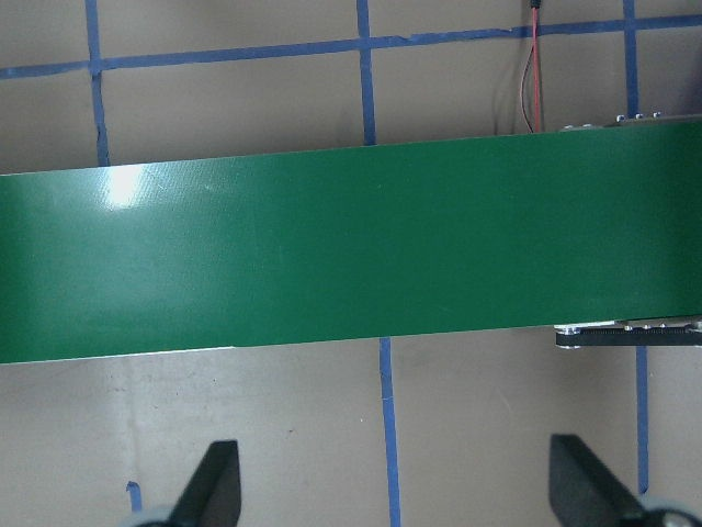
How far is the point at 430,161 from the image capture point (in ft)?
1.271

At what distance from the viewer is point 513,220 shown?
1.287ft

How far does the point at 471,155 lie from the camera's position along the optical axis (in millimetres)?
387

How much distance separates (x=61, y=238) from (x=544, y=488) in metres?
0.479

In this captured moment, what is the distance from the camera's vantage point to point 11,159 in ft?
1.511

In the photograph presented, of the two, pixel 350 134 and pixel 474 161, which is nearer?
pixel 474 161

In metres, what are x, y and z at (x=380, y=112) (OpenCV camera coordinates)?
(0.024, -0.135, 0.456)

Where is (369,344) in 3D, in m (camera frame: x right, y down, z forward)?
(0.015, 0.075, 0.473)

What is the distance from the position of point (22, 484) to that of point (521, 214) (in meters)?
0.521

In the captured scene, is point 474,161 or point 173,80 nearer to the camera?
point 474,161

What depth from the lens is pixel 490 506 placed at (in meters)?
0.486

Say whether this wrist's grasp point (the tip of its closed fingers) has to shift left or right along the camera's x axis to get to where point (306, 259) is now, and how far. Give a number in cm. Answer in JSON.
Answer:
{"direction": "left", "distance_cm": 4.8}

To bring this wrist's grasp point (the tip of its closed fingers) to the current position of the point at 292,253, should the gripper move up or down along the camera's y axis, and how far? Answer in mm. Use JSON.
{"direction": "up", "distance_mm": 66}

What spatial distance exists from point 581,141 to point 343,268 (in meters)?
0.205

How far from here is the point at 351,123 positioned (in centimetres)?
45.7

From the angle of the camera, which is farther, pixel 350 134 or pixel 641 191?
pixel 350 134

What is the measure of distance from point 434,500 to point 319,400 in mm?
146

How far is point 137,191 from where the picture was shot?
0.396m

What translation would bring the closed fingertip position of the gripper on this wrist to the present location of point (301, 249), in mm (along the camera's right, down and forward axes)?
(-52, -68, 237)

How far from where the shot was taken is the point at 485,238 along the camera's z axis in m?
0.393

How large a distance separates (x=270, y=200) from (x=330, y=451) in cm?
24.7

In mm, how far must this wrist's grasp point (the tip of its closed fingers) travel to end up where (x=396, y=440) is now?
340

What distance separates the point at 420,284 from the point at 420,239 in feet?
0.115

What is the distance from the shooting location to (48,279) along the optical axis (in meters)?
0.402

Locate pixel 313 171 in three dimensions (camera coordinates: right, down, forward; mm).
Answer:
(-31, -70, 390)
